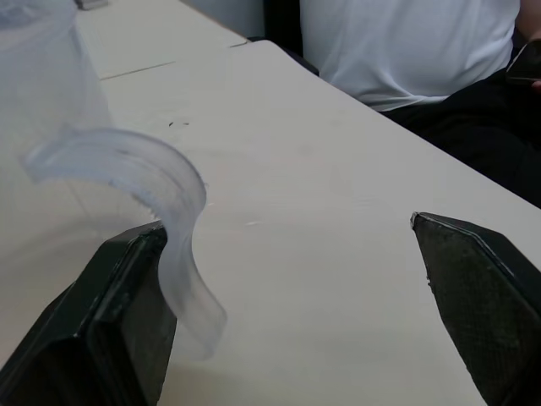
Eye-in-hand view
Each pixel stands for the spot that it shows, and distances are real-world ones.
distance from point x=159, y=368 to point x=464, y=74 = 83 centimeters
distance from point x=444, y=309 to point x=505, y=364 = 2 centimeters
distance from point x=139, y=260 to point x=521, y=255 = 8 centimeters
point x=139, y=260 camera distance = 7 centimeters
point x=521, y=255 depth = 7 centimeters
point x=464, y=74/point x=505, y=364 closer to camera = Point x=505, y=364
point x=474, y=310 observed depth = 7 centimeters
